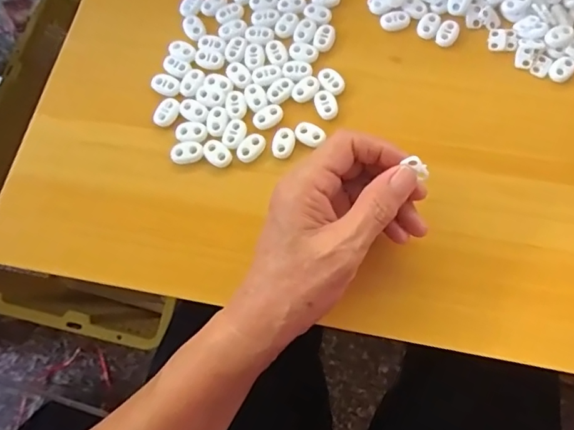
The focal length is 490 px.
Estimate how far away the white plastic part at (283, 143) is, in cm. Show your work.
Opposite edges: (283, 127), (283, 159)
True size ≈ 2.3 cm
Size in pixels = 159 - 127 = 32 px
Depth = focal length * true size / size in pixels = 490 * 2.3 / 32 = 35.2 cm
